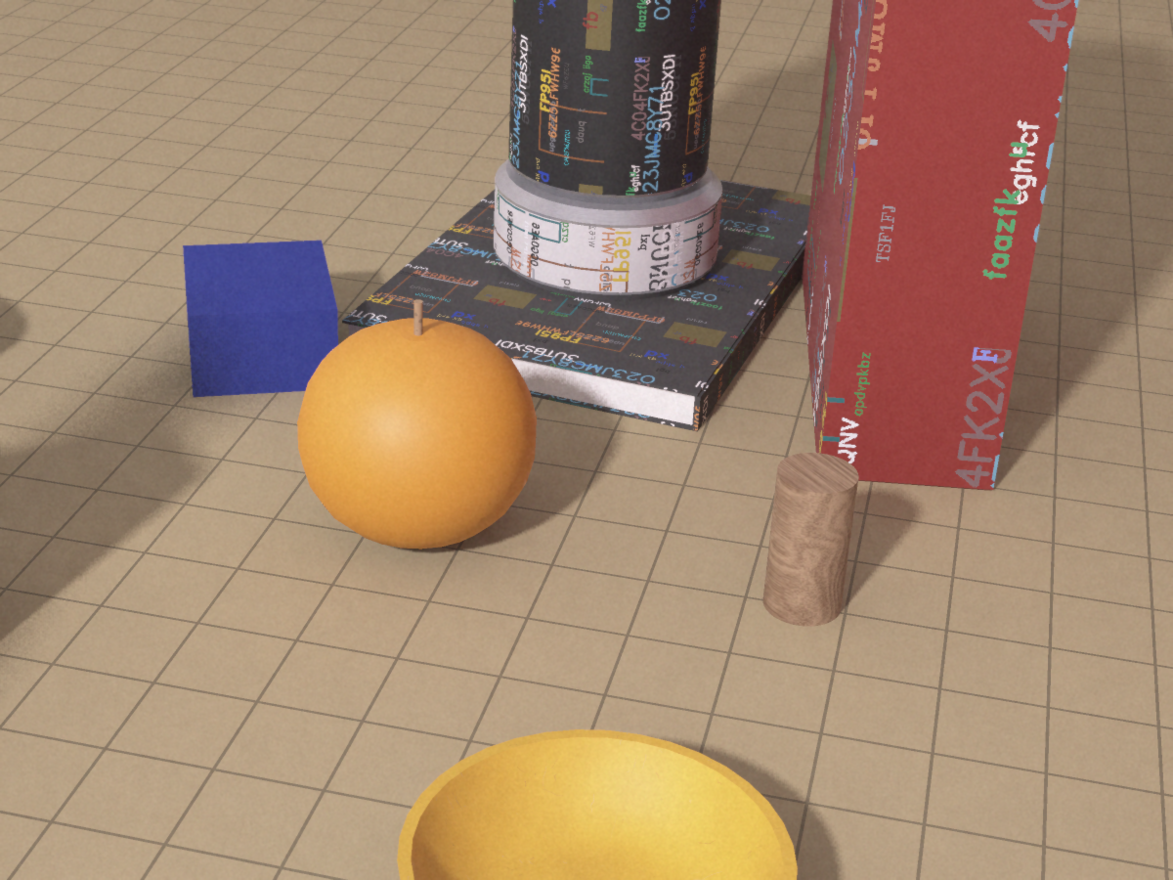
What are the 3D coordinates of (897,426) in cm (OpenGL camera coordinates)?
(9.8, 0.4, -60.1)

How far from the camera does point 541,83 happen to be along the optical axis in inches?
26.16

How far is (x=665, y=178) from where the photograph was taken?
677 mm

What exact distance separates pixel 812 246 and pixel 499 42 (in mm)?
351

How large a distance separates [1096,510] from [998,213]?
0.345ft

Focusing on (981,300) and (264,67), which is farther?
(264,67)

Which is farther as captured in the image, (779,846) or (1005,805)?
(1005,805)

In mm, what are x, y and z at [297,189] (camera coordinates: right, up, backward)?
(-123, 107, -809)

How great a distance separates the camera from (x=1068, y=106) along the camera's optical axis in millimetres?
954

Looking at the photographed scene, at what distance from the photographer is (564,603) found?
543mm

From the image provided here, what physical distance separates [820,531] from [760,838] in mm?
116

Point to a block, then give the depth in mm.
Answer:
(258,316), 632 mm

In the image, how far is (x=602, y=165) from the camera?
0.668m

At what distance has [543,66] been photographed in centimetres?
66.1

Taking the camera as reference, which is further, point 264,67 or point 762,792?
point 264,67

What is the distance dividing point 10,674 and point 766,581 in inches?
8.21

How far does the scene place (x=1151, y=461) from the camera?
2.078ft

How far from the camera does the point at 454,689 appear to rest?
19.87 inches
